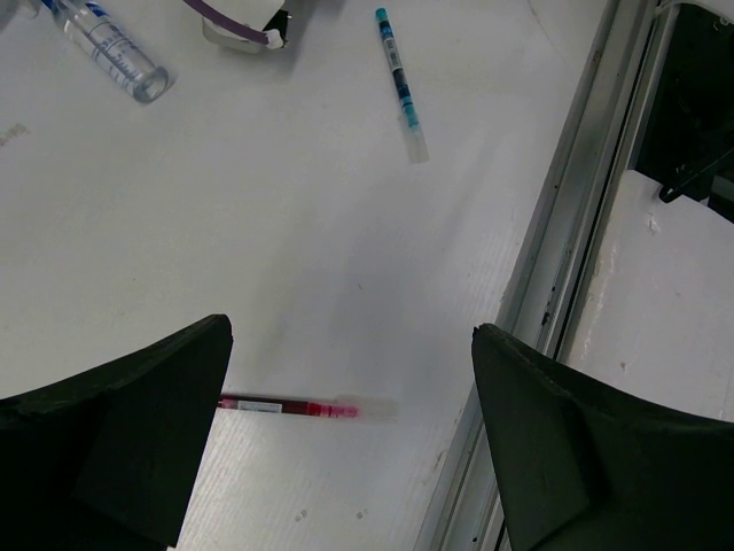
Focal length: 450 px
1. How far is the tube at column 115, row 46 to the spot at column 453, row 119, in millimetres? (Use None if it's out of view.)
263 millimeters
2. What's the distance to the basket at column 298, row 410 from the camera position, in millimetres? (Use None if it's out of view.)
None
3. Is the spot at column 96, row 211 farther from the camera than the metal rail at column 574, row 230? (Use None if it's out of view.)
no
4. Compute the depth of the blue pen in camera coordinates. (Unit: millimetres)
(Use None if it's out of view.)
Close to 373 millimeters.
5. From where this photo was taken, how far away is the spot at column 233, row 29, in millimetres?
Estimated at 311 millimeters.
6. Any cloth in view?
no
